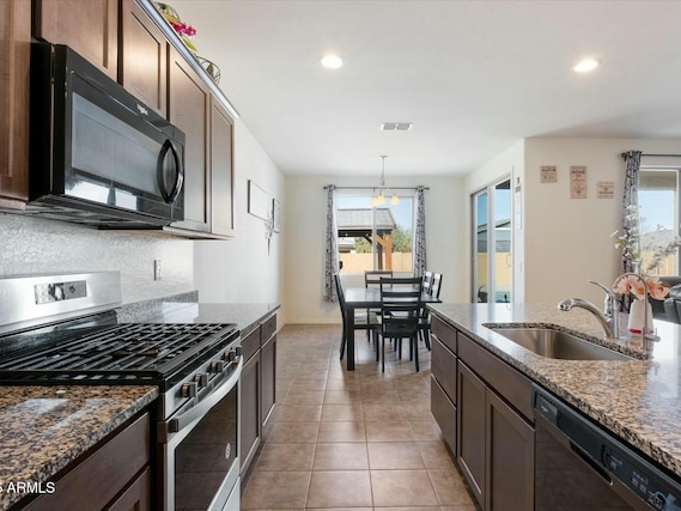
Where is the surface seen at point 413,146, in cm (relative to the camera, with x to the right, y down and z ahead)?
(94, -139, 475)

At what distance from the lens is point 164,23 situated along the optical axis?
1.56 metres

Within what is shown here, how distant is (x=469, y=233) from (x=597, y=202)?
2.24 meters

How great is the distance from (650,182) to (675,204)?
0.41 metres

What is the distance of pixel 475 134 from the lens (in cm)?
428

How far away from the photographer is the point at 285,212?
6.52 meters

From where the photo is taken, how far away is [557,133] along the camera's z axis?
13.7 ft

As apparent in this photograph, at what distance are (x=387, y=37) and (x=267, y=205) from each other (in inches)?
125

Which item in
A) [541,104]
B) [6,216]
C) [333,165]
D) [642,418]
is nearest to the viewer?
[642,418]

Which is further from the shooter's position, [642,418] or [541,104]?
[541,104]

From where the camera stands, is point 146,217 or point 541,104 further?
point 541,104

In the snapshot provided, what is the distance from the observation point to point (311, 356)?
4.47 m

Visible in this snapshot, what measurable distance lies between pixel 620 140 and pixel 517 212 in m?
1.44

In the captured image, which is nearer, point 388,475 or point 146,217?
point 146,217

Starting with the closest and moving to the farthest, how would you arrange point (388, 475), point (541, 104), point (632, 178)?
1. point (388, 475)
2. point (541, 104)
3. point (632, 178)

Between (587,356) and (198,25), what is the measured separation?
8.95 ft

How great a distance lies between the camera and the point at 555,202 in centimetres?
435

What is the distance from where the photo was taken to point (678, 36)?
2.34m

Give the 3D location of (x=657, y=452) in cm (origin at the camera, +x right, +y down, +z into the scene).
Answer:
(56, 35, 65)

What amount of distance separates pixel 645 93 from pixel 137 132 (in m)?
3.96

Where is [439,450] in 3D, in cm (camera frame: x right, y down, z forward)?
(62, 121, 230)

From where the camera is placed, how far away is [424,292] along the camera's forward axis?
488 cm

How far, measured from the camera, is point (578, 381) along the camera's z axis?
1005mm
